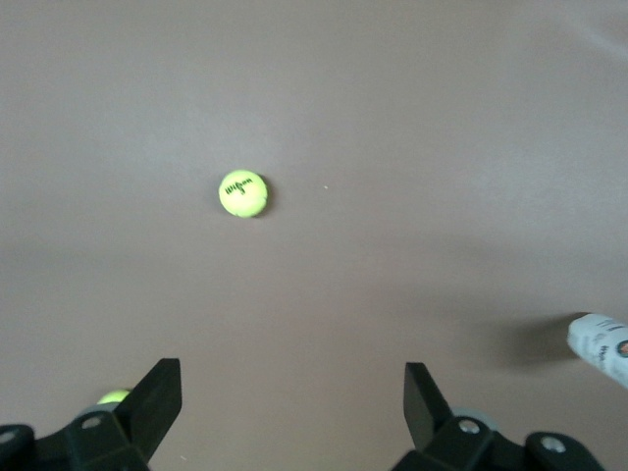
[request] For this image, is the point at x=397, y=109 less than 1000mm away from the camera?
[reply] yes
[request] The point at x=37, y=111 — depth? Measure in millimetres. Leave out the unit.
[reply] 597
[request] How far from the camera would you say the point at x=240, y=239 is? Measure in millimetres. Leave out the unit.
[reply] 606
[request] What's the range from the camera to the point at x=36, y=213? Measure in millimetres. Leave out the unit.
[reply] 617
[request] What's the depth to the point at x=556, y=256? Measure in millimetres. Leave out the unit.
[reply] 584
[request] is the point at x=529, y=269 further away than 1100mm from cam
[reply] no
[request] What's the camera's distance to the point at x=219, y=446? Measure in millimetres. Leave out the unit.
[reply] 653
